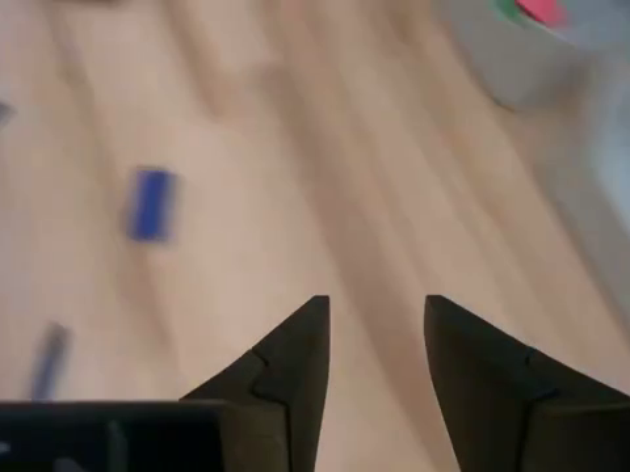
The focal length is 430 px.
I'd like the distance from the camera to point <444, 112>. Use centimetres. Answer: 29.1 cm
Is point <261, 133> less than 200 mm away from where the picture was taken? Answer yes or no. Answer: no
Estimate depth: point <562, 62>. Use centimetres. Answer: 22.9 cm
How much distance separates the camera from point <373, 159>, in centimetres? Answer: 28.5 cm
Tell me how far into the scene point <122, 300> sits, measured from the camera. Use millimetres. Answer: 272 mm
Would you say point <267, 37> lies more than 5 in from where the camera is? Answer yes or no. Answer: yes
